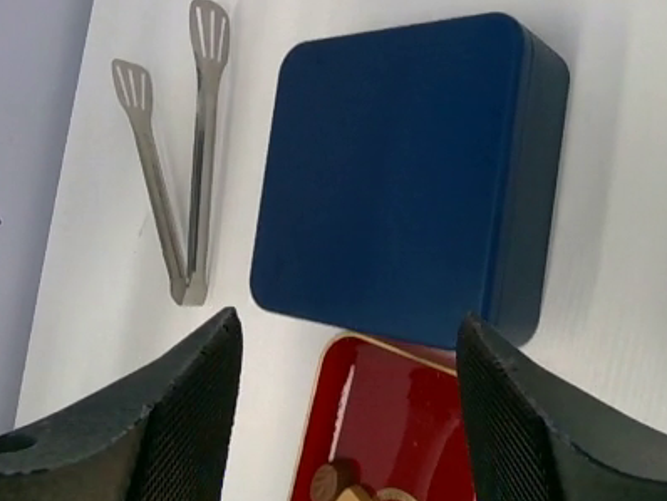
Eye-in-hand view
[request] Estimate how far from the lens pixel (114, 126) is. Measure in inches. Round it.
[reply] about 28 inches
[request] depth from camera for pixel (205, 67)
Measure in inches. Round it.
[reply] about 23 inches
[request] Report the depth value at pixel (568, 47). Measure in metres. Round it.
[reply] about 0.38 metres
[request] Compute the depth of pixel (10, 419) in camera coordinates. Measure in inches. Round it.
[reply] about 33 inches
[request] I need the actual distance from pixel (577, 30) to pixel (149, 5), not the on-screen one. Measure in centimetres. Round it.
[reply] about 48 centimetres
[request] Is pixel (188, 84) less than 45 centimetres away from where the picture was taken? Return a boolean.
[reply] false
